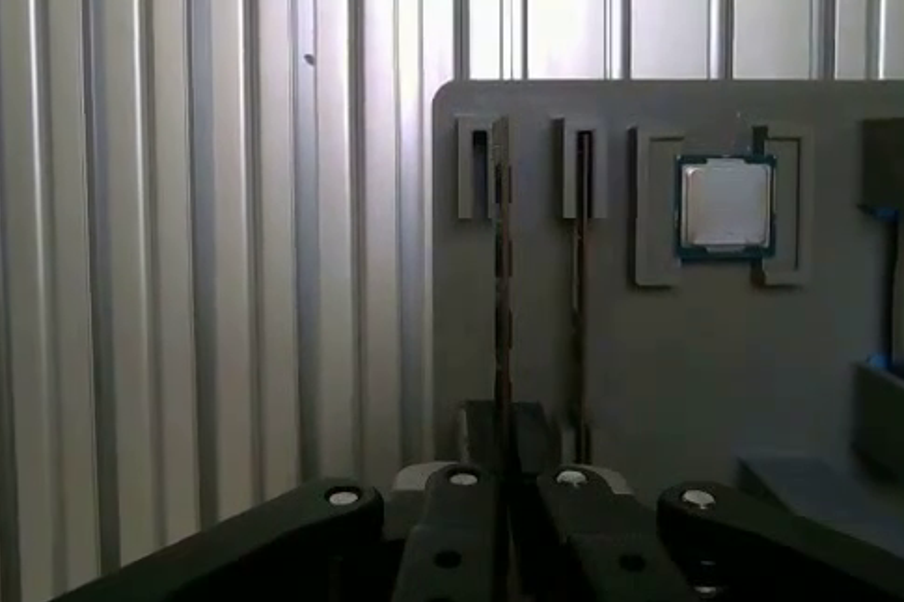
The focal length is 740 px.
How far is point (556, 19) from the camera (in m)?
0.277
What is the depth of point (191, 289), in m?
0.281
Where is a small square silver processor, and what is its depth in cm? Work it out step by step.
Location: (722, 189)
Opposite edges: (725, 157), (725, 254)
Apparent size = 254 - 157 = 97 px
Actual size ≈ 3.5 cm
Distance = focal length × actual size / apparent size = 740 × 3.5 / 97 = 26.7 cm
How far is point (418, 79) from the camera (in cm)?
27.8
